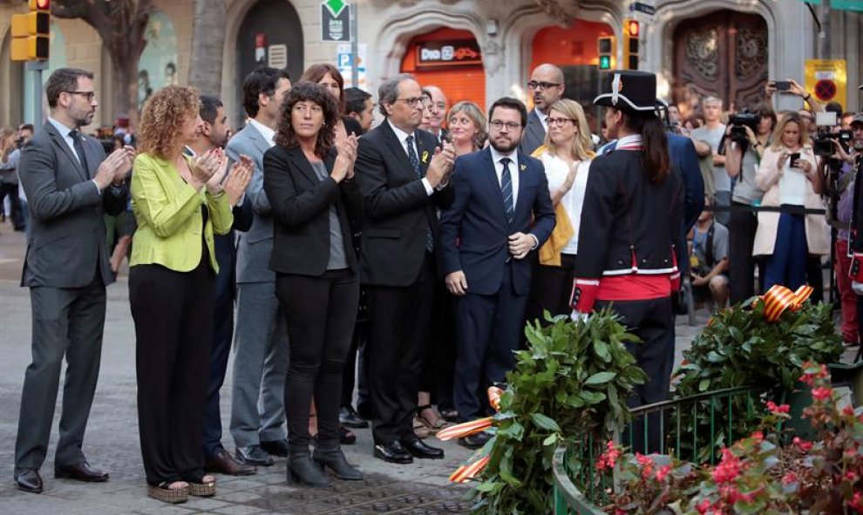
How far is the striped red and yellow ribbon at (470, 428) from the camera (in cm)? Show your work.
Opposite edges: (501, 388), (450, 482)
Real size ≈ 42.2 cm
Size in the image = √((501 − 450)² + (482 − 388)²) = 107 px
Focal length ≈ 1490 px
Depth = focal length × real size ÷ size in the image = 1490 × 42.2 ÷ 107 = 587.6 cm
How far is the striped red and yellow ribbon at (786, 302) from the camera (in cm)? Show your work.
Opposite edges: (762, 313), (812, 288)
Real size ≈ 25.5 cm
Size in the image = √((812 − 762)² + (313 − 288)²) = 56 px
Depth = focal length × real size ÷ size in the image = 1490 × 25.5 ÷ 56 = 678.5 cm
